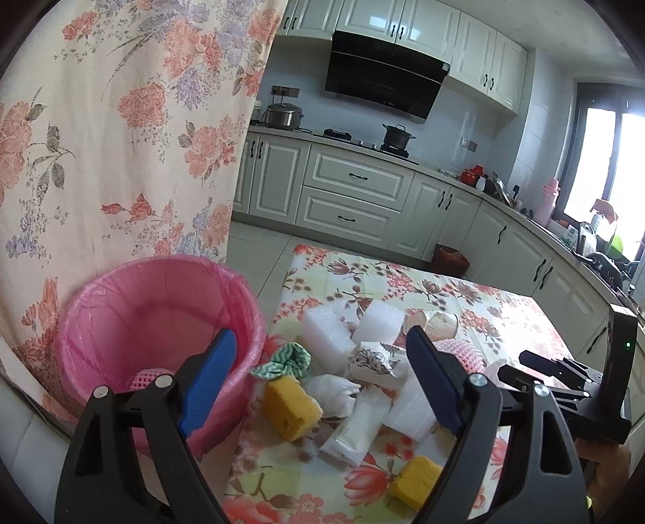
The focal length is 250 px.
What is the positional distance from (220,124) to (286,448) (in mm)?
582

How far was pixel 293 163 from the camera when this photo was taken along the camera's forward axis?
65.15 inches

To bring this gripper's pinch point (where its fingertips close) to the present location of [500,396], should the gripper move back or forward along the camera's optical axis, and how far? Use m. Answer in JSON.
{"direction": "back", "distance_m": 0.072}

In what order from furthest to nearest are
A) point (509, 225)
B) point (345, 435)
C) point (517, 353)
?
point (509, 225) → point (517, 353) → point (345, 435)

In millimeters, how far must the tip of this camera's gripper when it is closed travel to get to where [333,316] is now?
190

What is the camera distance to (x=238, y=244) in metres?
1.687

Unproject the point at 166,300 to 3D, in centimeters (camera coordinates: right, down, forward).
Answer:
(-23.2, 5.3, 32.1)

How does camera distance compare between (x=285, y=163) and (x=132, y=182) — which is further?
(x=285, y=163)

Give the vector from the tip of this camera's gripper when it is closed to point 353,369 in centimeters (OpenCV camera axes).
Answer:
(3.6, 7.8, 12.2)

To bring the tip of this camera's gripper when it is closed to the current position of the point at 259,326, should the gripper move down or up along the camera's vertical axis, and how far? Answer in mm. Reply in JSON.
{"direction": "down", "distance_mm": 26}

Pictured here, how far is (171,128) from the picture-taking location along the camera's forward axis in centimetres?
30.8

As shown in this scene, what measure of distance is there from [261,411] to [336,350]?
11.2 centimetres

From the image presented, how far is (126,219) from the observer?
0.282 meters

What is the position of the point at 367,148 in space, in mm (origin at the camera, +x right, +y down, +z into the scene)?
(319, -795, 1533)

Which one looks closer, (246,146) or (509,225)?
(509,225)

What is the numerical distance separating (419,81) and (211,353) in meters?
2.163

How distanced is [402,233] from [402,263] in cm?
26.5

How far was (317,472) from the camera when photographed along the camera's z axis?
185 millimetres

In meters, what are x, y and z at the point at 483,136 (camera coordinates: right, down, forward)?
(1.546, -1.226, 1.750)

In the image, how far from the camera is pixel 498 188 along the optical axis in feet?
4.446

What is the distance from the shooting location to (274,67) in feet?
5.608

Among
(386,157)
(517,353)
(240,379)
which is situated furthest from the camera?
(386,157)

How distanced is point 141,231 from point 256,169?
1546mm

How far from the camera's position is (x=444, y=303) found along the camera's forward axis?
1.591 ft

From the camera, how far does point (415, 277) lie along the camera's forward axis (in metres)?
0.554

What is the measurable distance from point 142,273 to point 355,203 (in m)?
1.609

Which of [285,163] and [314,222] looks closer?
[285,163]
